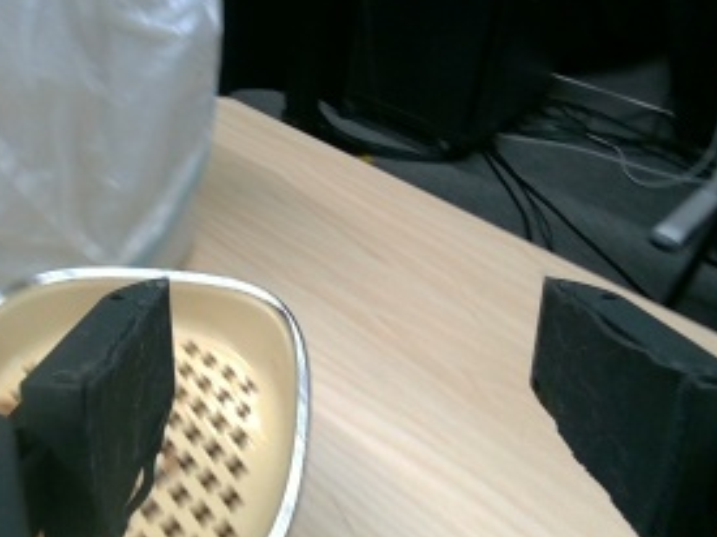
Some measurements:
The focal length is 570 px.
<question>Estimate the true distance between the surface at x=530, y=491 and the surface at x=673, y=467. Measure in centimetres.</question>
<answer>28.8 cm.</answer>
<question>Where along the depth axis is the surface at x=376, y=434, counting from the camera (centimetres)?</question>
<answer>35.0 cm.</answer>
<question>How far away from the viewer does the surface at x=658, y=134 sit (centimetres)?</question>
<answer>212.6 cm.</answer>
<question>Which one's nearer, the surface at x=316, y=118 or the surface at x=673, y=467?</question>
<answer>The surface at x=673, y=467.</answer>
